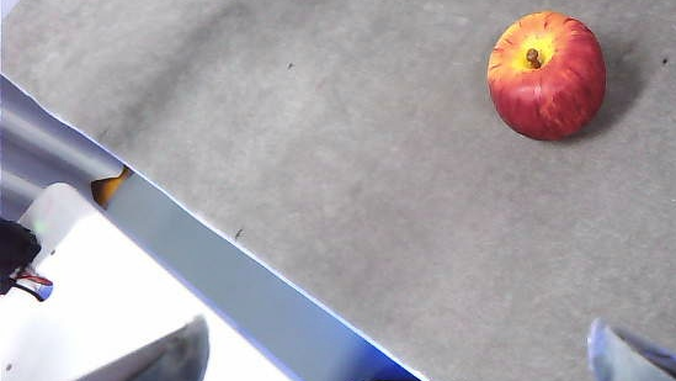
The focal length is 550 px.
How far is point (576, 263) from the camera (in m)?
0.337
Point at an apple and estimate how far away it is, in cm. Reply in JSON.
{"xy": [546, 68], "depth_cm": 32.3}
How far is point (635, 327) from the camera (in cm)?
31.1
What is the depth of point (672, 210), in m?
0.327
